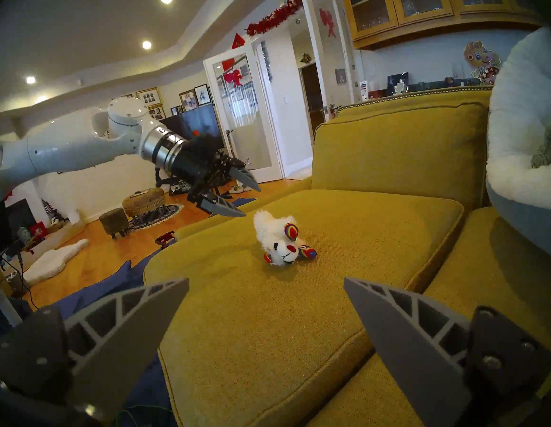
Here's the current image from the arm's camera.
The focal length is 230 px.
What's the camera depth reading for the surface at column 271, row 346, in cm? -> 28
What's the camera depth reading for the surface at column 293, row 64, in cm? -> 328
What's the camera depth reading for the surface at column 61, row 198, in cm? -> 374
